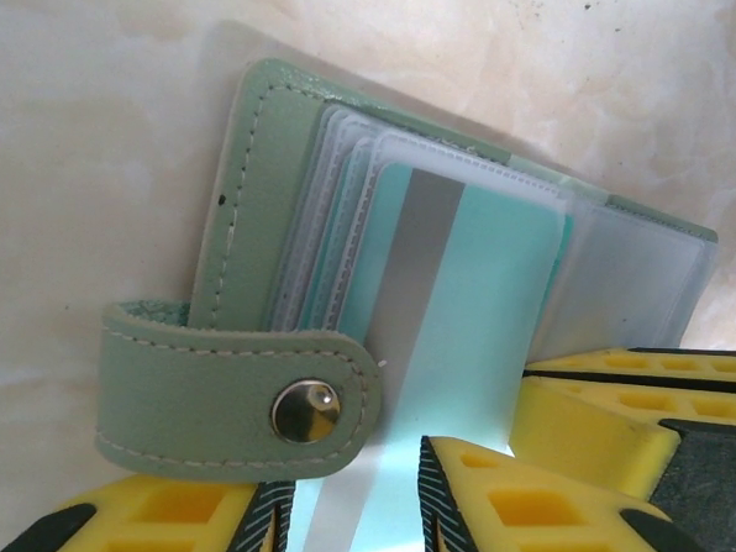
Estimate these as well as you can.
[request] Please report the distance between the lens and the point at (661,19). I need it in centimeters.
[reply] The camera is 12.4 cm from the point at (661,19).
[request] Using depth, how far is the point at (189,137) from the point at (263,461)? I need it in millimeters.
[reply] About 50 mm.
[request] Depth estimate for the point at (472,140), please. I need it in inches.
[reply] 4.0 in, roughly.
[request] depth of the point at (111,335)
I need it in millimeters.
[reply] 65 mm.
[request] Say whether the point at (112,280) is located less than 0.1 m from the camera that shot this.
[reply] yes
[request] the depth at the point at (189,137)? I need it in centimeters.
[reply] Maybe 7.6 cm.
